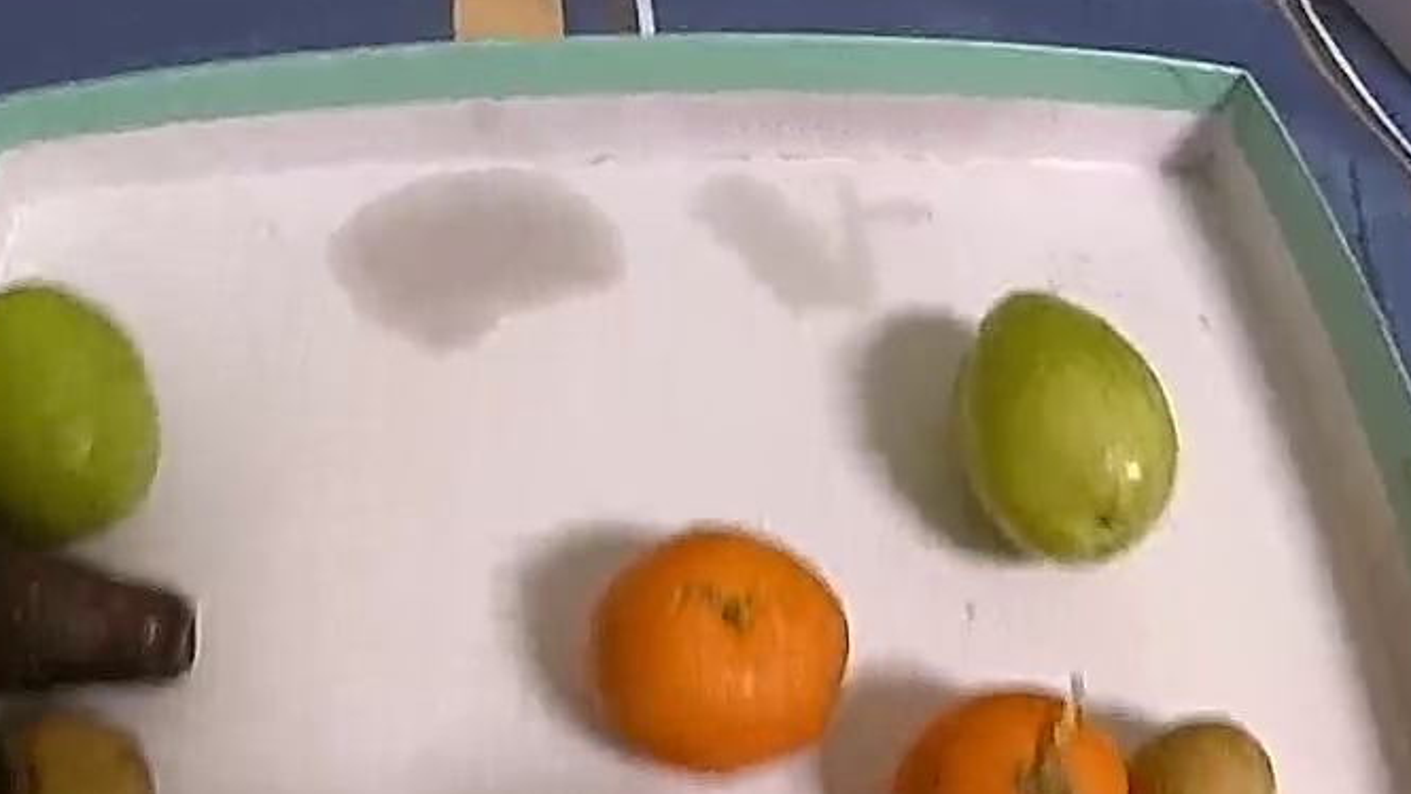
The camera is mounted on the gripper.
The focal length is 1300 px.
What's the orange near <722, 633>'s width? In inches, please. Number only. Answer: 1.5
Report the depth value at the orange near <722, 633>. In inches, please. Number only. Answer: 7.3
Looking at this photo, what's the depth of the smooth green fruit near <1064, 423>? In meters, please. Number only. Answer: 0.199
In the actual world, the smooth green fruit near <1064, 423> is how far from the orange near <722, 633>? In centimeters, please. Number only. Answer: 6.9
